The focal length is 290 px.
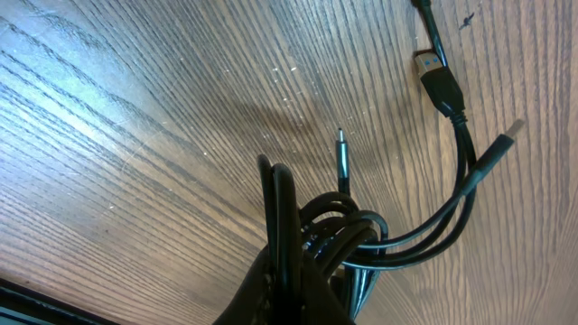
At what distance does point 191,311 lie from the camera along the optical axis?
1.047ft

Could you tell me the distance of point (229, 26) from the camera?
15.1 centimetres

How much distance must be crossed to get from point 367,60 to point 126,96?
5.52 inches

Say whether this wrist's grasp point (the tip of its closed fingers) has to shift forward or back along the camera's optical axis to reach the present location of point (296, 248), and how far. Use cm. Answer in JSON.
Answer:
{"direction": "back", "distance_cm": 1.8}

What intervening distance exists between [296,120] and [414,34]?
3.38 inches

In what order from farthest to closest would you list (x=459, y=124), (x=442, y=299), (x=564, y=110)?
(x=442, y=299)
(x=564, y=110)
(x=459, y=124)

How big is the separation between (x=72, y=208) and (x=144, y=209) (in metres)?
0.05

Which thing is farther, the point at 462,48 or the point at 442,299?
the point at 442,299

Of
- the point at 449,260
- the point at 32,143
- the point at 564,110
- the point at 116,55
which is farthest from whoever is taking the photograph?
the point at 449,260

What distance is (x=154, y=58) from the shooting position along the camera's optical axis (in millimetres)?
154

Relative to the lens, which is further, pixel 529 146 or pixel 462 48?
pixel 529 146

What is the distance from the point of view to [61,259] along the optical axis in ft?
0.77

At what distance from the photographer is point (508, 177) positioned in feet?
0.88

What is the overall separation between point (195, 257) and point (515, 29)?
29.2 cm

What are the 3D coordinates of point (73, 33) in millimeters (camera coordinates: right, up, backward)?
(-105, 63, -141)

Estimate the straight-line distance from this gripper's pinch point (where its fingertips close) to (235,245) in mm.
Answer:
178

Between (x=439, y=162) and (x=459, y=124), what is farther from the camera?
(x=439, y=162)

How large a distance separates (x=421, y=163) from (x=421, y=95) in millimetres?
65

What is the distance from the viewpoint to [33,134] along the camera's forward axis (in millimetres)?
168

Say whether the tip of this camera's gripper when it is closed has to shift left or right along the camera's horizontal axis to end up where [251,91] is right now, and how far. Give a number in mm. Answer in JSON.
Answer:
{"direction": "left", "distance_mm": 22}

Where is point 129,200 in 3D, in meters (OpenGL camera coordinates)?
(-0.115, -0.027, -0.210)

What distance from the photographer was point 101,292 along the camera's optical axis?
27.1 cm

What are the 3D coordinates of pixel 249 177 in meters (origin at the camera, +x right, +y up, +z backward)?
(-0.029, -0.011, -0.216)

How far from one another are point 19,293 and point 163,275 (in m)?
0.11

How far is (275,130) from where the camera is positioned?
0.20 metres

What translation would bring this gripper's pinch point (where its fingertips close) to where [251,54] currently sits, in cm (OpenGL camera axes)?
(-2.0, 9.4, -6.7)

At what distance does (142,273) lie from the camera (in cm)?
26.3
